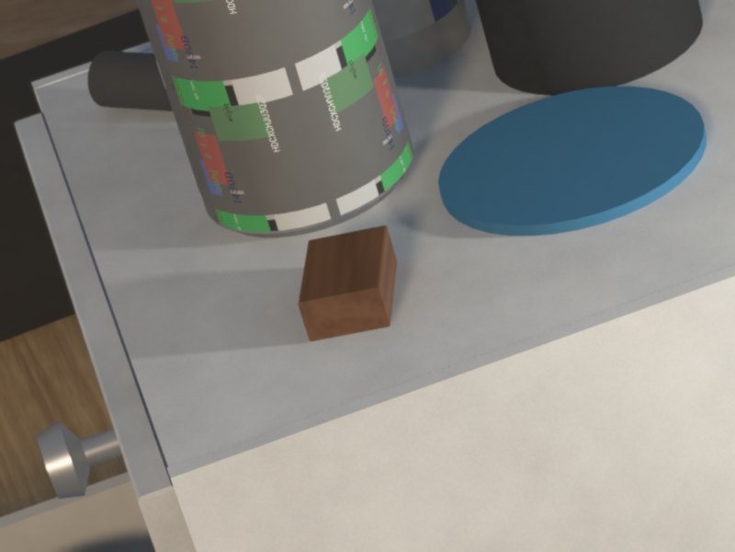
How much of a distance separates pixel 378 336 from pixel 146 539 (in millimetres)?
339

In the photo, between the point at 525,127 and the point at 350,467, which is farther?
the point at 525,127

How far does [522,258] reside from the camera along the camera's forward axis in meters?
0.92

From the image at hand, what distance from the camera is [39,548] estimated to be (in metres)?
1.21

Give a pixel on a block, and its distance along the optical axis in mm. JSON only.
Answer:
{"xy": [348, 283], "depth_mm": 909}

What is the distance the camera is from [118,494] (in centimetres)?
120.6

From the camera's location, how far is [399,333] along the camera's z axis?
90.4cm

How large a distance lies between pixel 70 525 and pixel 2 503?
236mm

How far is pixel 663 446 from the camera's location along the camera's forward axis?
0.90m

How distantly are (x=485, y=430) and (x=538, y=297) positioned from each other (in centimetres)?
4.6

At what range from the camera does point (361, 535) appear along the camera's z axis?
0.89m

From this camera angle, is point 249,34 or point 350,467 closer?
point 350,467

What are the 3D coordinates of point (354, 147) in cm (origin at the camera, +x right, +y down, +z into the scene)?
(-0.4, -4.2, 96.3)

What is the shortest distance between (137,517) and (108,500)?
0.59 inches

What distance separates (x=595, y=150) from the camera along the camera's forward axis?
96.4cm

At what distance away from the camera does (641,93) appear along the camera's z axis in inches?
39.00

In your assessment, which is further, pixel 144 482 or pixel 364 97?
pixel 364 97

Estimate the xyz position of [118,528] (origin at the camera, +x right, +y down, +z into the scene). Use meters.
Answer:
(-0.103, 0.104, 1.213)
